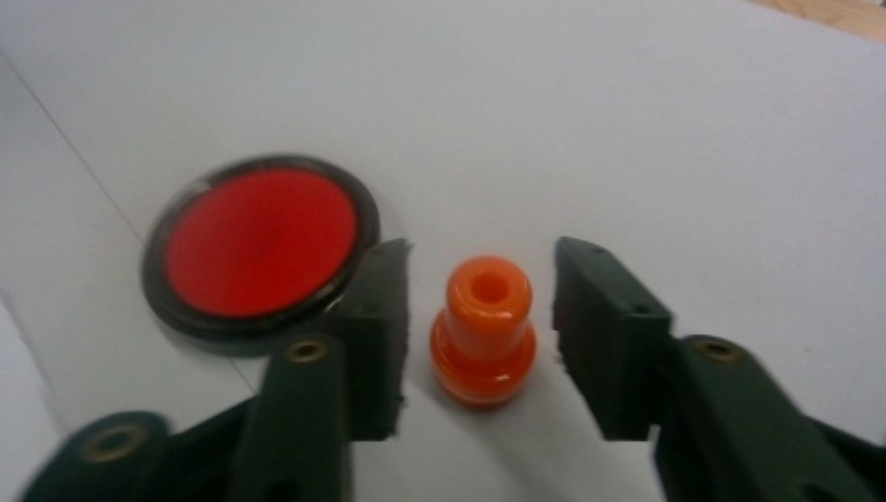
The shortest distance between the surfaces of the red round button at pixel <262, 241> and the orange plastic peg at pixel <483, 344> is 3.4 cm.
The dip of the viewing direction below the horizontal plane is 53 degrees.
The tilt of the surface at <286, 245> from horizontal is 1 degree.
